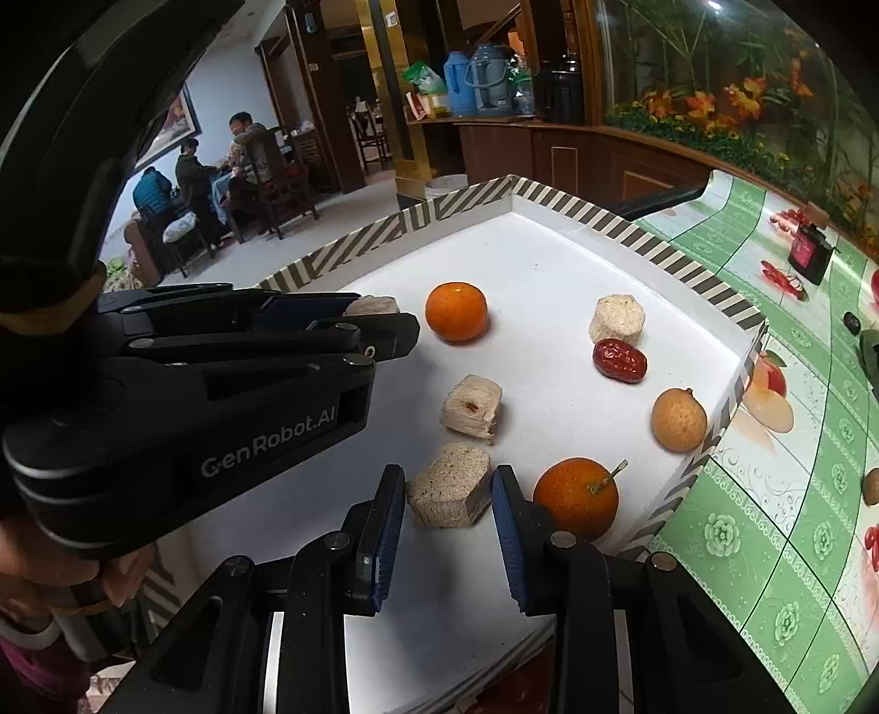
If the wrist camera were aimed at the red date at (618, 360), which way should it pan to aim at the orange at (456, 311), right or left? Answer: left
Which side of the orange at (456, 311), right or left as the camera sees it, would you poke so that it slides farther from the red date at (618, 360)? Answer: right
